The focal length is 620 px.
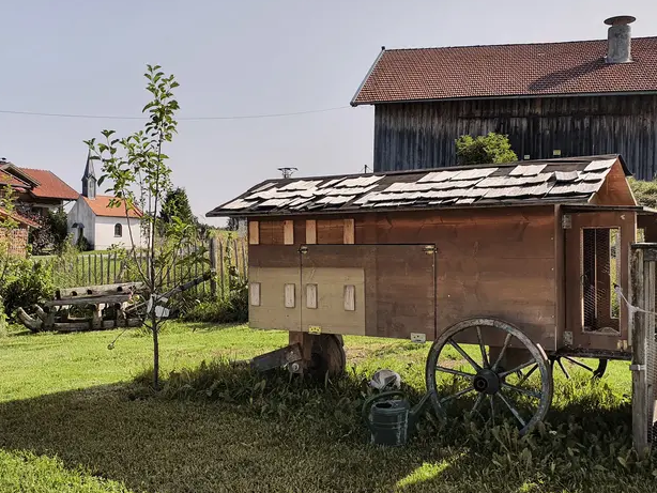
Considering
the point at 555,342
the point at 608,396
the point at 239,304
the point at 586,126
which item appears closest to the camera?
the point at 555,342

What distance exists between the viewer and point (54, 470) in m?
5.75

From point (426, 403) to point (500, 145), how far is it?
51.8 ft

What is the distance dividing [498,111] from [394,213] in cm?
1767

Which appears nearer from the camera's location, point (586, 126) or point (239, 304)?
point (239, 304)

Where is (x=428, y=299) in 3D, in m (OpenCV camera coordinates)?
(1.12, 0.60, 6.97)

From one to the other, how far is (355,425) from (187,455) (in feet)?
5.81

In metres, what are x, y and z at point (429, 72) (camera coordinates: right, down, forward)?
(4.04, -6.96, 24.92)

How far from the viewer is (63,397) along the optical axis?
8.36 metres

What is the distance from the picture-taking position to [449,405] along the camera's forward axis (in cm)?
695

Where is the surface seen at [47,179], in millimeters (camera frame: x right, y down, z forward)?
(-23430, -5620, 52162)

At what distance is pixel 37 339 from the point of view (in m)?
13.5

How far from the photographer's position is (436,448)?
6013 mm

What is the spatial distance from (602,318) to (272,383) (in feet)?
13.8

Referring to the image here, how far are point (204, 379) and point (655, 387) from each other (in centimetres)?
545

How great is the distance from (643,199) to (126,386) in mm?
13465

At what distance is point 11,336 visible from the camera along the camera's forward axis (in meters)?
14.2

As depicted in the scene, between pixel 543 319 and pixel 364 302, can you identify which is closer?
pixel 543 319

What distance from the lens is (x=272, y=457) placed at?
5993 mm

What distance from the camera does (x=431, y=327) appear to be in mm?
6937

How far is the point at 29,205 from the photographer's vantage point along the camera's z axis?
4024 cm

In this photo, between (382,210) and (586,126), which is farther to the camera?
(586,126)

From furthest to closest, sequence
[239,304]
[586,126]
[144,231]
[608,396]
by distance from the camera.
[586,126]
[239,304]
[144,231]
[608,396]
